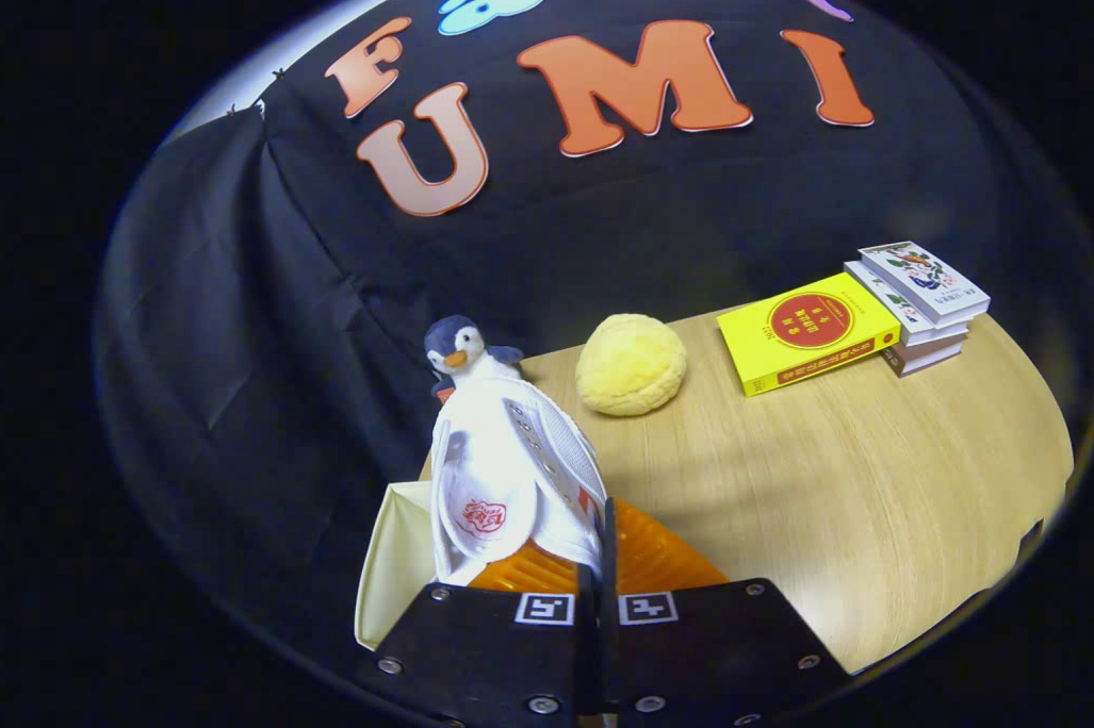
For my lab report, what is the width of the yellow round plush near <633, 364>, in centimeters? 15.4 cm
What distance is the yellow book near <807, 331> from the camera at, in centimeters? 44.2 cm
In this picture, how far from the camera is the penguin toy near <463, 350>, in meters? 0.515 m
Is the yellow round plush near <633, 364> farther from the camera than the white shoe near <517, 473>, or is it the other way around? The yellow round plush
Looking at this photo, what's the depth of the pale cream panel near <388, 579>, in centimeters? 25.3 cm
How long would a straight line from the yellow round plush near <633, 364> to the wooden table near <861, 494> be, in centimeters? 34.8 cm
